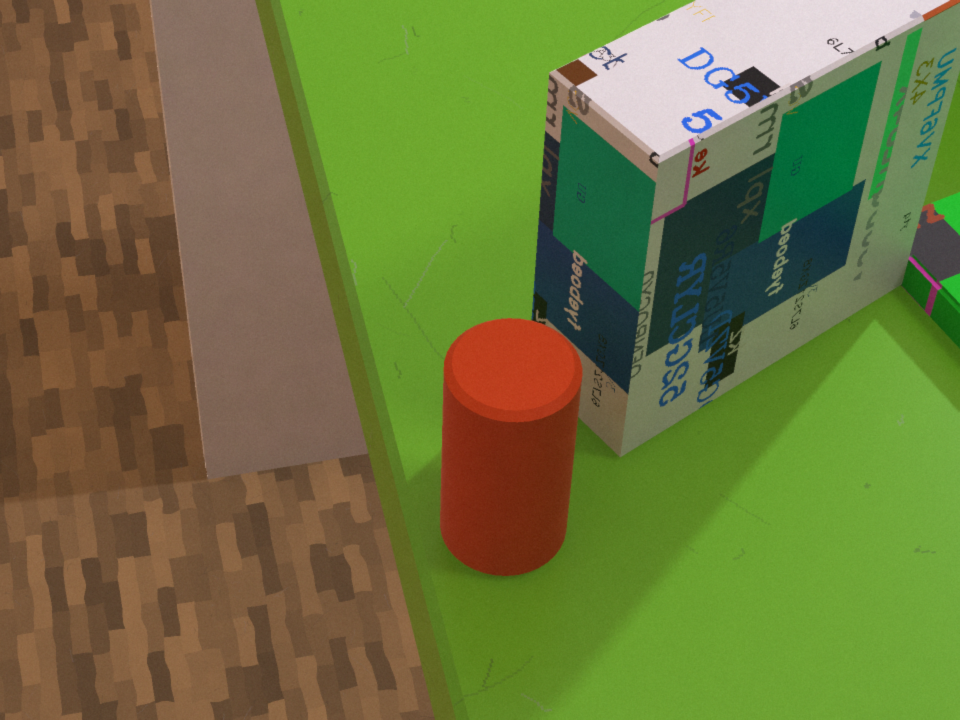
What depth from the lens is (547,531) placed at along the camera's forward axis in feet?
1.196

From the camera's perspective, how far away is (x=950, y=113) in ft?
1.523

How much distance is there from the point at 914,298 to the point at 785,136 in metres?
0.083

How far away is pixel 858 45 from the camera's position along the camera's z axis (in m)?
0.353

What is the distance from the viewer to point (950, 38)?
0.371 meters

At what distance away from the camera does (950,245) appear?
421 millimetres

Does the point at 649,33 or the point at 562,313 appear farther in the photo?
the point at 562,313

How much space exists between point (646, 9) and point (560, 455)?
0.571 ft

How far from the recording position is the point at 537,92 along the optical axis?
1.525 ft

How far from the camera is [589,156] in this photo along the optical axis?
349 millimetres

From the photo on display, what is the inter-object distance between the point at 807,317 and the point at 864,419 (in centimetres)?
2.4

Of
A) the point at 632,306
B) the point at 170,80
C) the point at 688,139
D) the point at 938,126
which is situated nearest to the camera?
the point at 688,139

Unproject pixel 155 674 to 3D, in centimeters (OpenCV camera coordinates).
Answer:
(-19.2, 18.6, 117.0)

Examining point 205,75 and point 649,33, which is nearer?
point 649,33

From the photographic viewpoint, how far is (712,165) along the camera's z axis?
344mm

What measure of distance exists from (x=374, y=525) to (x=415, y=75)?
31.52 inches

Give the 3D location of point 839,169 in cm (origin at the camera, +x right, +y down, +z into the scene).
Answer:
(6.8, -3.6, 37.5)
